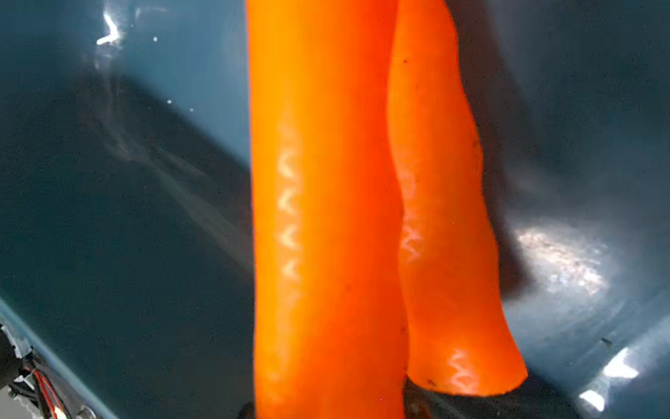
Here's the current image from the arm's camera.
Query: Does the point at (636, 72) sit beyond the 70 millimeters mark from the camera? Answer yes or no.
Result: yes
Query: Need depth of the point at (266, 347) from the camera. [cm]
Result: 7.6
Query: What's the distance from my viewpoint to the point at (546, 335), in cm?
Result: 13.1
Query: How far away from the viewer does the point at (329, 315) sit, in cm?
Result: 7.1
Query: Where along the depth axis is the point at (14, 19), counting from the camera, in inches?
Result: 5.5
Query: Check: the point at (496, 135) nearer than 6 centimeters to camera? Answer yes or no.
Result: no
